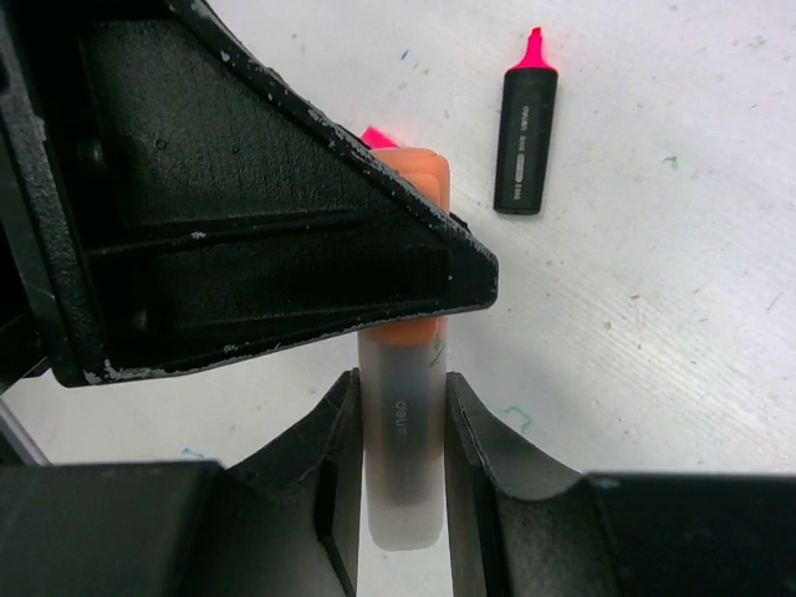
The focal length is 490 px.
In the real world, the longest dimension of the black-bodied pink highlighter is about 9.9 centimeters.
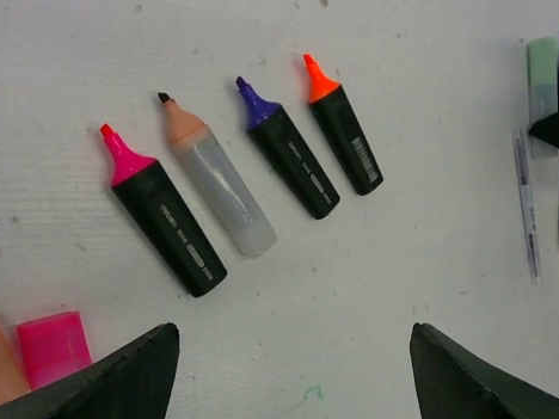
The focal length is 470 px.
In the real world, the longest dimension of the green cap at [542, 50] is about 4.8 centimeters.
